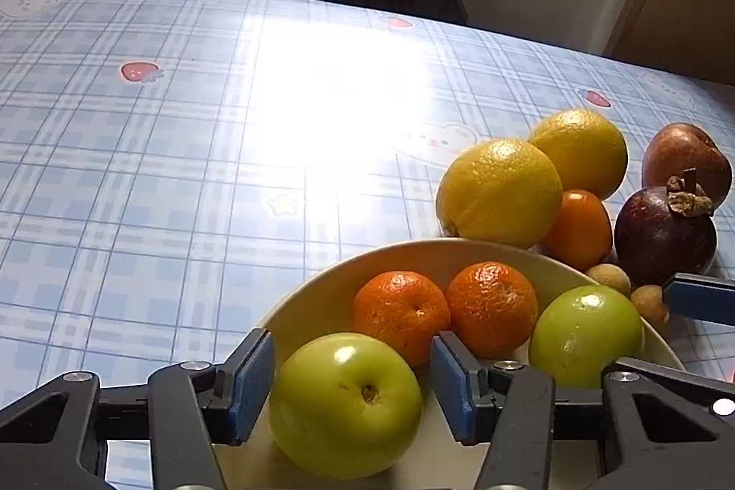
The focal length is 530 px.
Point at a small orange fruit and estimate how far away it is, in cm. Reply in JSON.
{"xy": [493, 303], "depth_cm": 18.8}
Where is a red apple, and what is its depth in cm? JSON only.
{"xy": [680, 148], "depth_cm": 27.6}
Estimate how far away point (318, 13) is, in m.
0.420
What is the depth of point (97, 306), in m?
0.197
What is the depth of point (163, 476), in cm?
6.3
